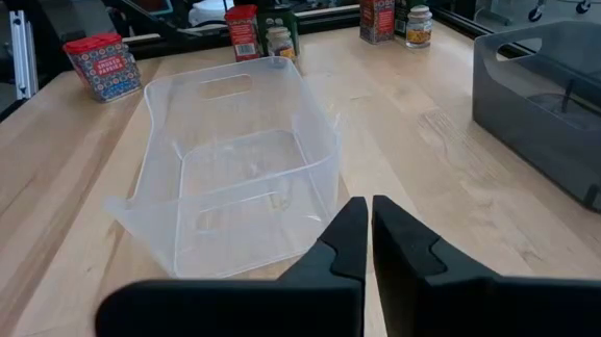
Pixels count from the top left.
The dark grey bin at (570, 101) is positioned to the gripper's right.
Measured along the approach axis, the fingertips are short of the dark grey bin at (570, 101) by 28 centimetres.
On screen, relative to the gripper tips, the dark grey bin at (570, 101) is higher.
